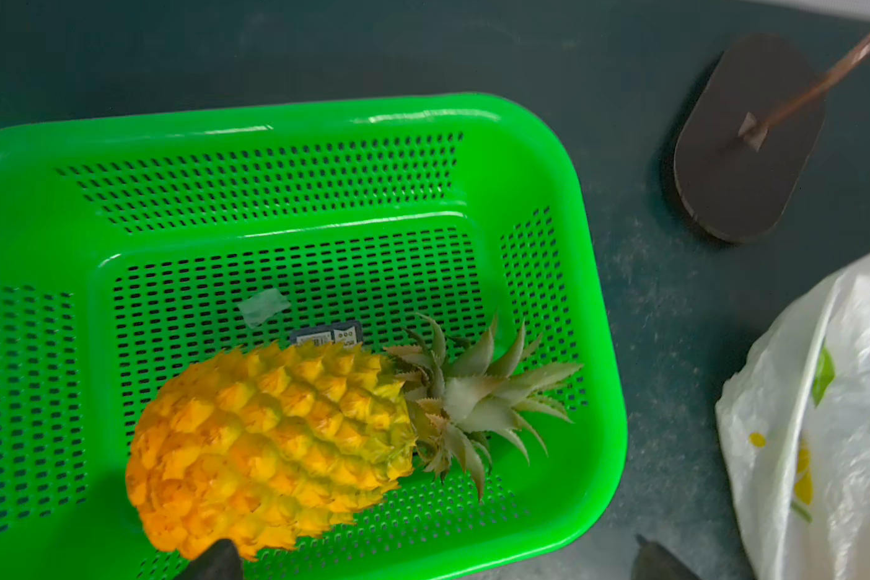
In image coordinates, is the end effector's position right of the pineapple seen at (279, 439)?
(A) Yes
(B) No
A
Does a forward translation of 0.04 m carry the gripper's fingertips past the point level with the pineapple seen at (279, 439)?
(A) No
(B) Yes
A
